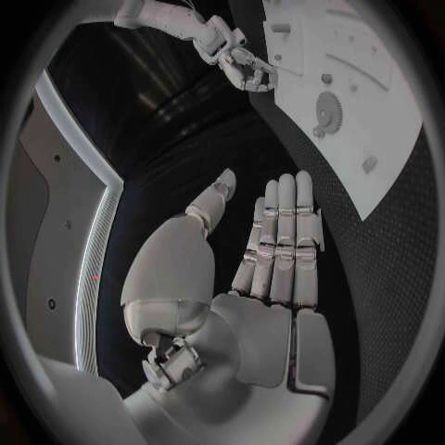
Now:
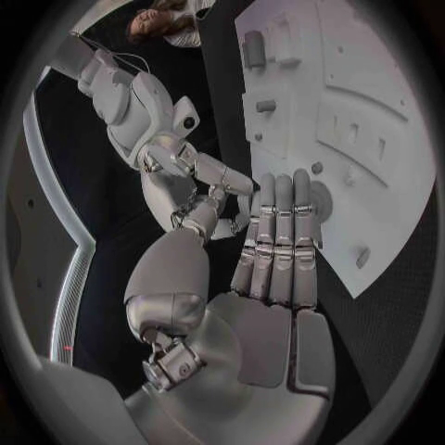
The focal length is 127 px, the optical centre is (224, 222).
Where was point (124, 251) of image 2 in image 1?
[151, 184]
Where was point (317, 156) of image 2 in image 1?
[327, 69]
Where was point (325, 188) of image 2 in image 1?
[335, 98]
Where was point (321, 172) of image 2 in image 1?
[330, 84]
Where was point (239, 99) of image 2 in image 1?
[261, 26]
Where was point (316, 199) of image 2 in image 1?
[327, 108]
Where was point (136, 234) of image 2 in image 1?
[163, 167]
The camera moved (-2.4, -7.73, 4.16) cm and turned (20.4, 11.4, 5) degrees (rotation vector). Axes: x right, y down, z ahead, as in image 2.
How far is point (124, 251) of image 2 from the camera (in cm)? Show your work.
Same point in image 1: (151, 184)
Lens distortion: too large to triangulate
Depth by eye ≈ 106.7 cm
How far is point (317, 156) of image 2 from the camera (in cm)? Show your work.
Same point in image 1: (327, 69)
Lens distortion: too large to triangulate
Depth by eye ≈ 15.6 cm
